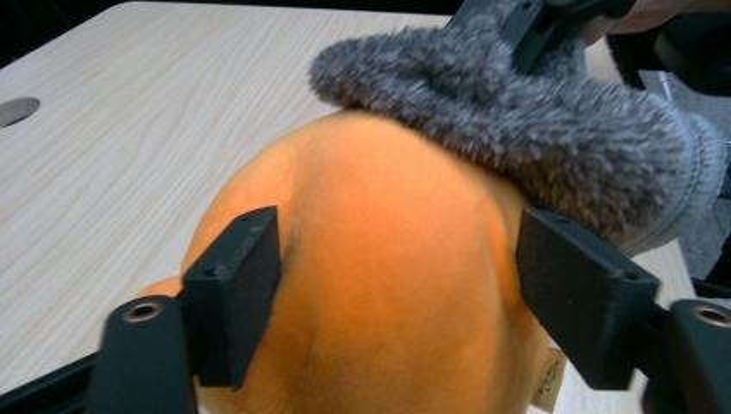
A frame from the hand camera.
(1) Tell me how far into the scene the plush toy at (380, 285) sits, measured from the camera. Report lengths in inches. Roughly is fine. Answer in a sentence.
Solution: Looking through the camera, the plush toy at (380, 285) is about 4 inches away.
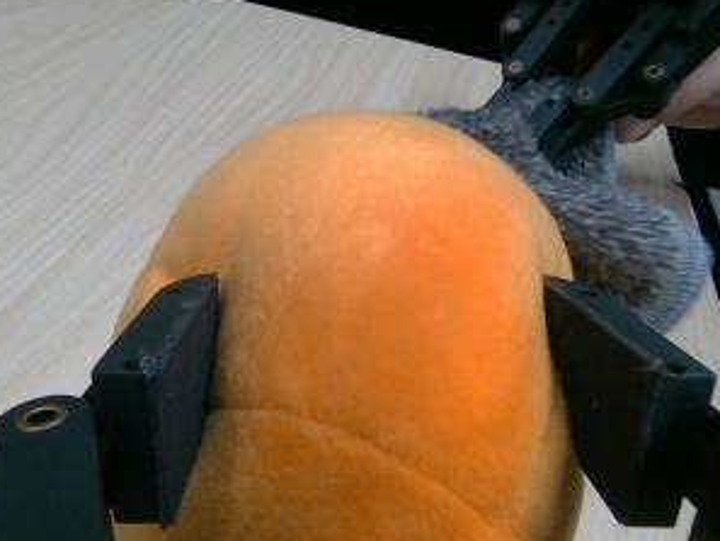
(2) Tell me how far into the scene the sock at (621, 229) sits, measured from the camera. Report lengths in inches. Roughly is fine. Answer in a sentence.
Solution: Looking through the camera, the sock at (621, 229) is about 6 inches away.
